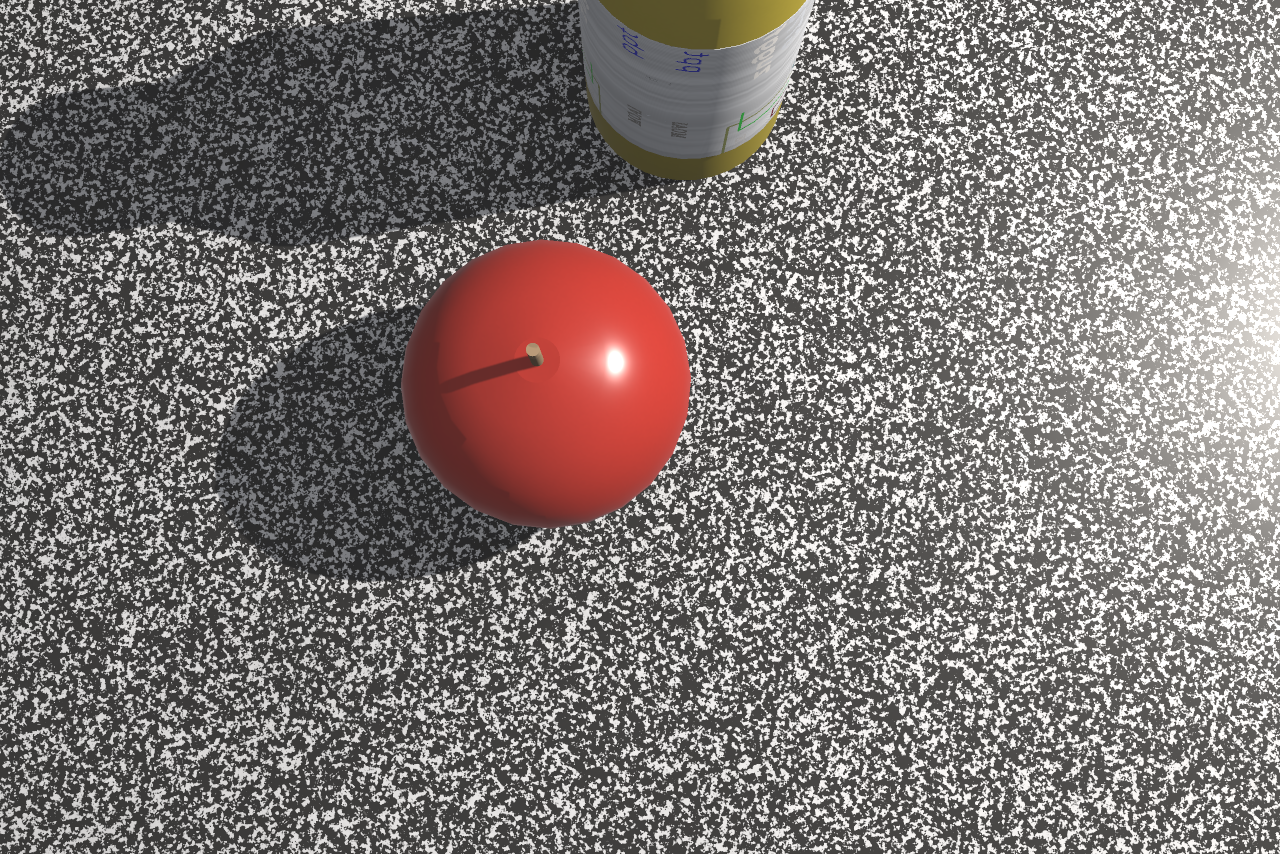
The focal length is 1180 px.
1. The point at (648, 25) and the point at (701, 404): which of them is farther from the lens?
the point at (701, 404)
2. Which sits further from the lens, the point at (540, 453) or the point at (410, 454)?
the point at (410, 454)
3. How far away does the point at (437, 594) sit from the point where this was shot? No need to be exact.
0.28 metres
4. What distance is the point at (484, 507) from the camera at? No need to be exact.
0.24 metres
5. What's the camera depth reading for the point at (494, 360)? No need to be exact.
0.23 metres
